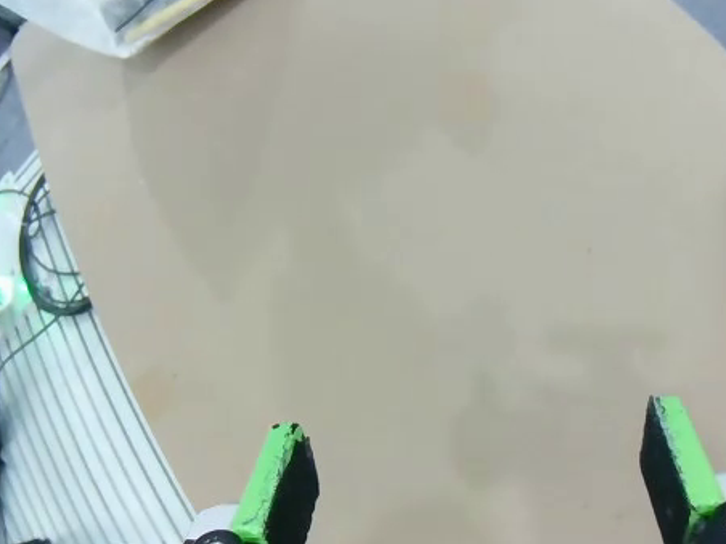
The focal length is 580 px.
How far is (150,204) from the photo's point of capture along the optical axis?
53.3 centimetres

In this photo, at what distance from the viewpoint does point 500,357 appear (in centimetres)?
41.0

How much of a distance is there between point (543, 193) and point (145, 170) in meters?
0.374

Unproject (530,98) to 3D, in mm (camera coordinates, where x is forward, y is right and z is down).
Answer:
(458, 138, -146)

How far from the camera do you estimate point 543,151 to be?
0.443 m

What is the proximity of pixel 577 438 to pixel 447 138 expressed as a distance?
0.258m

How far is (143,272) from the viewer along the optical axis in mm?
514

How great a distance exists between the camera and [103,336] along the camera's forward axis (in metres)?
0.544

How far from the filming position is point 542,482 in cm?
37.8

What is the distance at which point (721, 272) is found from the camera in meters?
0.380

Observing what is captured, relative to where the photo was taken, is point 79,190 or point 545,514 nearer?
point 545,514

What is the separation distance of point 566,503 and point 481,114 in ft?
1.028

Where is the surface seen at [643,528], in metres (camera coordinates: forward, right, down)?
(0.349, 0.194, 0.181)

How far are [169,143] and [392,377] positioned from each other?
1.048 ft

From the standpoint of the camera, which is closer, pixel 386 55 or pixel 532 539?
pixel 532 539

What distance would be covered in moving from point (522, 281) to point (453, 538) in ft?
0.642

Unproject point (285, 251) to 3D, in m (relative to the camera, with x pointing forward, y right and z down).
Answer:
(0.480, -0.065, -0.017)

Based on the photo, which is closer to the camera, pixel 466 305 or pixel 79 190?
pixel 466 305

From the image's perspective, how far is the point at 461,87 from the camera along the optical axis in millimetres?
479

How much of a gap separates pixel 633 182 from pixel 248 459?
37.4 cm

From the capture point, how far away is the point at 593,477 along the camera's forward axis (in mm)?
369
